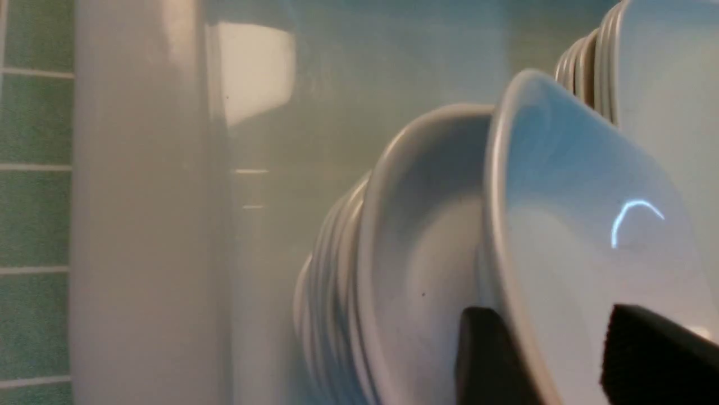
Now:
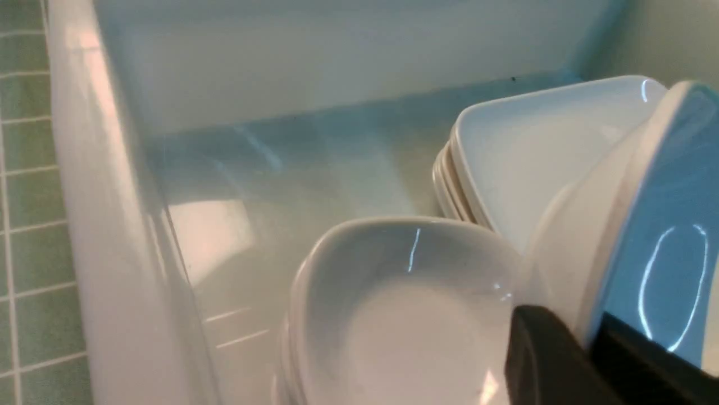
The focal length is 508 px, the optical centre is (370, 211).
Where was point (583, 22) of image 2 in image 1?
out of view
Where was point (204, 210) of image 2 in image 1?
[259, 33]
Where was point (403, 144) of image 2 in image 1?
[519, 23]
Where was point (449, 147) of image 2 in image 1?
[596, 36]
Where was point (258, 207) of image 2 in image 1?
[327, 49]
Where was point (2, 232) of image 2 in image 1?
out of view
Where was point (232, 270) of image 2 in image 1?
[279, 119]
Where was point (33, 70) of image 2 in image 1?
out of view
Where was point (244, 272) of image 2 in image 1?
[293, 126]
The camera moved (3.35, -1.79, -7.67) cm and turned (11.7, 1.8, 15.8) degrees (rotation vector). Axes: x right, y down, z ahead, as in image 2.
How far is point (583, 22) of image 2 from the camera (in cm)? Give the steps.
Same point in image 1: out of view, so can't triangulate
Estimated depth ≈ 50.4 cm
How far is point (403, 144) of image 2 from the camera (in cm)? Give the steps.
Same point in image 1: (519, 23)
Lens distortion: small
Corrected for the turn = (519, 23) rotated by (-11.7, -1.8, -15.8) degrees = (455, 105)
Disparity in x = 455 - 403 = 52 px
Pixels from centre = 455 - 370 = 85 px
Depth = (focal length · move right - pixels from centre · move ahead) / disparity = (508 · 3.35 - 85 · (-7.67)) / 52 = (1701.8 - (-651.95)) / 52 = 2353.75 / 52 = 45.3 cm
